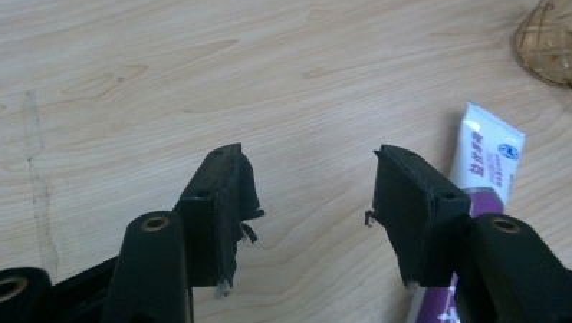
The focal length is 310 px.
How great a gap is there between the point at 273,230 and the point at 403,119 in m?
0.12

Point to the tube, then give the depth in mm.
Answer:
(485, 165), 186 mm

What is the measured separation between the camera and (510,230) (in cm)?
6.7

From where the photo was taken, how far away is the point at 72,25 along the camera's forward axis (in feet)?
0.81

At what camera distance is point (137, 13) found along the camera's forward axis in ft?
0.84

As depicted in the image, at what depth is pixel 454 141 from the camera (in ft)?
0.71

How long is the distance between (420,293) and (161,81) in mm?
215

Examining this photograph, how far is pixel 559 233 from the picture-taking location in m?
0.19

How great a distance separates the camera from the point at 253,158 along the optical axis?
20.4cm

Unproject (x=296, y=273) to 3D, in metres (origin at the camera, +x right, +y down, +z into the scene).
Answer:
(0.006, 0.063, 0.175)

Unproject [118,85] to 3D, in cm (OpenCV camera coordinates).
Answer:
(-12.2, -5.6, 22.5)

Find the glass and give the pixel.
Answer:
(556, 42)

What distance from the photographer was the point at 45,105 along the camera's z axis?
21.5cm

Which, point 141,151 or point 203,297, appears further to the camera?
point 141,151

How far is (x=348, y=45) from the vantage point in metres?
0.25

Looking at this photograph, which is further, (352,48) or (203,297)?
(352,48)

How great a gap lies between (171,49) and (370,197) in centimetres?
18.5

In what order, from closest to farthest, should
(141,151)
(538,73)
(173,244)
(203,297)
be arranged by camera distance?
(173,244) → (203,297) → (141,151) → (538,73)

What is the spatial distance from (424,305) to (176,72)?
0.715 feet
